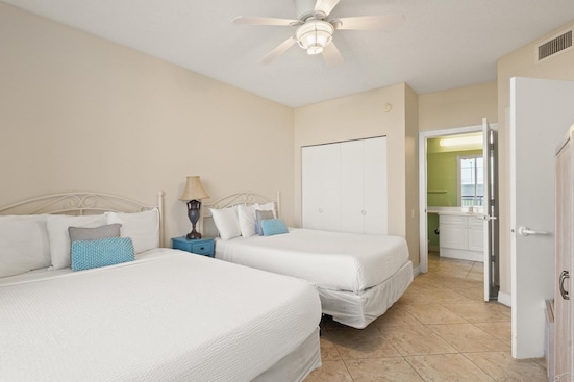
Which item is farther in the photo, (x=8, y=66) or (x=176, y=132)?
(x=176, y=132)

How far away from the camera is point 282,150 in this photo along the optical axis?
16.3 feet

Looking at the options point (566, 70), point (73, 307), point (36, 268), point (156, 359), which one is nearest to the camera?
point (156, 359)

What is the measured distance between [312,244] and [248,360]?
1938mm

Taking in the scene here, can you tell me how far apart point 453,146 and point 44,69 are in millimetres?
6564

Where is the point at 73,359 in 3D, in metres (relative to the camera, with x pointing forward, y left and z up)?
(0.98, 0.75, -0.59)

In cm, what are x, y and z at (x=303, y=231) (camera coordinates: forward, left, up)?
(400, -23, -57)

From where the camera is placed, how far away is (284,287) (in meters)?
1.76

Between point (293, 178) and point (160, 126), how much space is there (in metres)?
2.56

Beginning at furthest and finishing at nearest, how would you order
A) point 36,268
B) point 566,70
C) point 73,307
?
point 566,70
point 36,268
point 73,307

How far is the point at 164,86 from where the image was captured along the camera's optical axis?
10.6ft

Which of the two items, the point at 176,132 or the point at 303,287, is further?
the point at 176,132

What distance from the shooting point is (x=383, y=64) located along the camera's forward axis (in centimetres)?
336

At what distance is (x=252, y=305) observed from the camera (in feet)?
4.91

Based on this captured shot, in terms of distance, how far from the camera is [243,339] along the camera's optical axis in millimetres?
1270

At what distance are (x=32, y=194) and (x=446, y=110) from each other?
5.11 metres

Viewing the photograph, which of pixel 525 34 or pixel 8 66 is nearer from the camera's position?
pixel 8 66

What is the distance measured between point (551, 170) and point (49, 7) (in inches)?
161

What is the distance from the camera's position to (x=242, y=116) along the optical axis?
4197 mm

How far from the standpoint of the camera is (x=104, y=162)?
2.74 metres

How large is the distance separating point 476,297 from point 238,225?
3.08m

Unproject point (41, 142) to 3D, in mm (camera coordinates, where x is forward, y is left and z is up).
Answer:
(2346, 2104, 420)

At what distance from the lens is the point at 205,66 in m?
3.36
